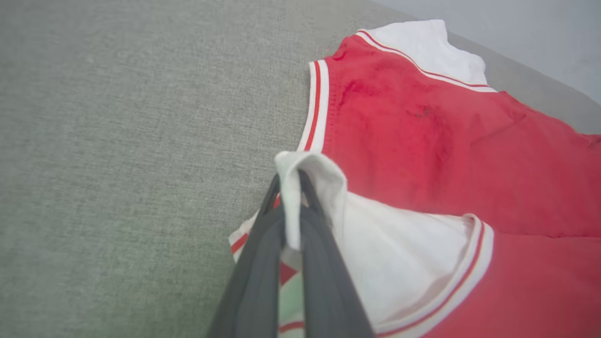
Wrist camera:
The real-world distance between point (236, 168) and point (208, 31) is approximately five inches.
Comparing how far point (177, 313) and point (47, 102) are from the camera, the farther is point (47, 102).
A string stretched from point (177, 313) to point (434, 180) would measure seven inches.
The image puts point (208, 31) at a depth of seven inches.
